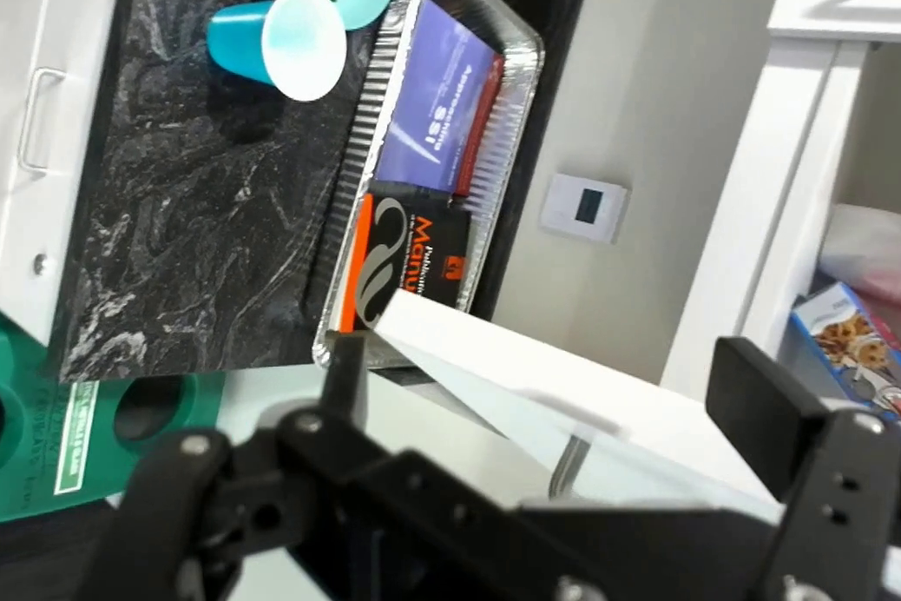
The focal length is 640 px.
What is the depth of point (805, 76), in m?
0.528
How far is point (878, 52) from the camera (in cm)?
52.9
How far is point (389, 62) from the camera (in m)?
0.796
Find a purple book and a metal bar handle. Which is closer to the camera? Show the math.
Purple book: at (449, 56), depth ~ 86.5 cm
Metal bar handle: at (43, 72), depth ~ 67.2 cm
Comparison: 67.2 < 86.5
Closer: metal bar handle
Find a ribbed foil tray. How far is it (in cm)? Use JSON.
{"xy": [371, 122], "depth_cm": 80.9}
